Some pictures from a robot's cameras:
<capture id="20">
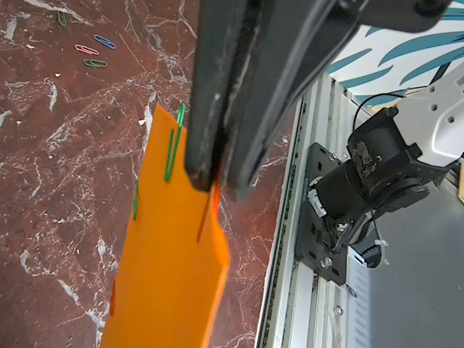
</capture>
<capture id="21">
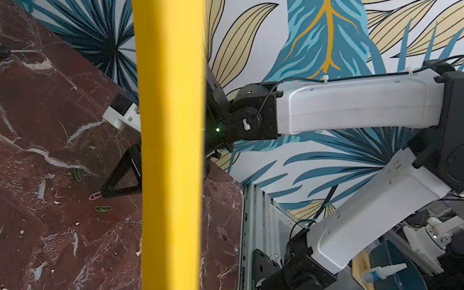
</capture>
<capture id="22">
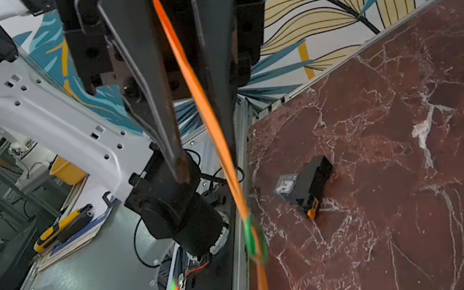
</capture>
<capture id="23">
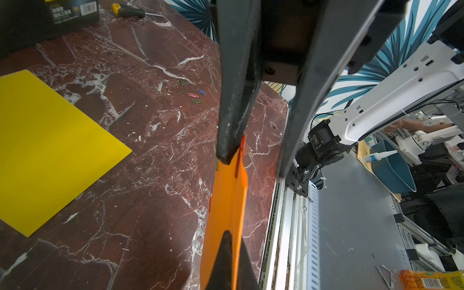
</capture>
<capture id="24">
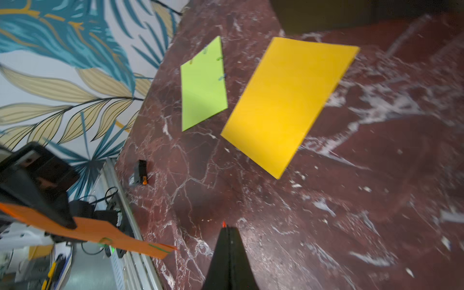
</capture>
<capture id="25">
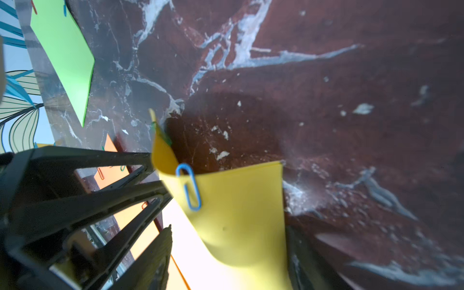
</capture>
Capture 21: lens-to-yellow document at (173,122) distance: 6 cm
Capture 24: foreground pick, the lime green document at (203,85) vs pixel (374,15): pixel (374,15)
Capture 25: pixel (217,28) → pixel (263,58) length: 3 cm
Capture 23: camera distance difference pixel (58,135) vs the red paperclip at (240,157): 16 cm
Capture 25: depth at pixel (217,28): 9 cm
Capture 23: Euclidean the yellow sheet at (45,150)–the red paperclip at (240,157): 31 cm
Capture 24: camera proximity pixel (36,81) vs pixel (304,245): pixel (304,245)
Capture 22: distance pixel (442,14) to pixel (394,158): 25 cm
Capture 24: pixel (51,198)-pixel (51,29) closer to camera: pixel (51,198)
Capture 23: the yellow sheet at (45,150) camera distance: 23 cm
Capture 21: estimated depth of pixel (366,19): 67 cm
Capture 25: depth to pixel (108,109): 21 cm
